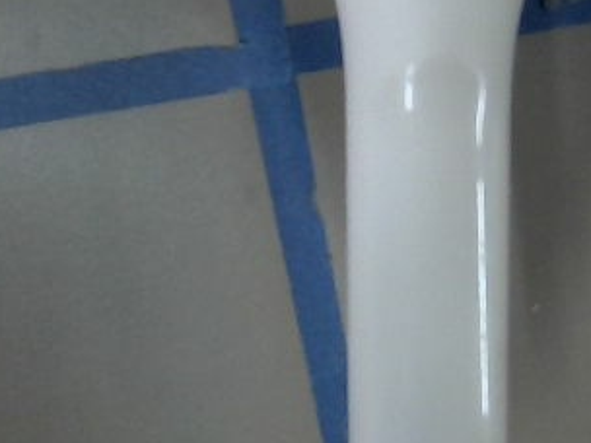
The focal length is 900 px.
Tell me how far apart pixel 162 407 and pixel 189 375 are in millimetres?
11

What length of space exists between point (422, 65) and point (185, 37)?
0.07 meters

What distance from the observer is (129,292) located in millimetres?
198

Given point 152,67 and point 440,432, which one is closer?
point 440,432

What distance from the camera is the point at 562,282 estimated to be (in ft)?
0.66

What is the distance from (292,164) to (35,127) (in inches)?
2.02

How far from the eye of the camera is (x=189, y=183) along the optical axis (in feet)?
0.62

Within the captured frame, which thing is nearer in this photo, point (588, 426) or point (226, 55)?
point (226, 55)

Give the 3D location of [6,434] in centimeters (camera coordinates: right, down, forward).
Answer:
(-6.7, 4.9, 21.4)

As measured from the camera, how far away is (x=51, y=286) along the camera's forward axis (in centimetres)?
19.7

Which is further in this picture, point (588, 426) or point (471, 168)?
point (588, 426)

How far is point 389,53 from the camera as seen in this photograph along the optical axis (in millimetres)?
125

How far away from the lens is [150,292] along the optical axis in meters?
0.20

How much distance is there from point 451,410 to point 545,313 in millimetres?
82

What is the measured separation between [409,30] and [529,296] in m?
0.10

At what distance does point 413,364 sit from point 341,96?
0.07m

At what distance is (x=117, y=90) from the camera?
179mm

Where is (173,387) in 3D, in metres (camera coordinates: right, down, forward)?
(-0.028, 0.038, 0.209)

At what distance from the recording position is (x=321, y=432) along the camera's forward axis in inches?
8.50

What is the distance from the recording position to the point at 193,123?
182 mm

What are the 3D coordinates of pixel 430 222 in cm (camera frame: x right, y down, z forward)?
(1.9, 0.0, 12.6)

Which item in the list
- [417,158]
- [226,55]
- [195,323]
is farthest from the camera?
[195,323]

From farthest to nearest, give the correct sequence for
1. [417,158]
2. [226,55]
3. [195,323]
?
1. [195,323]
2. [226,55]
3. [417,158]
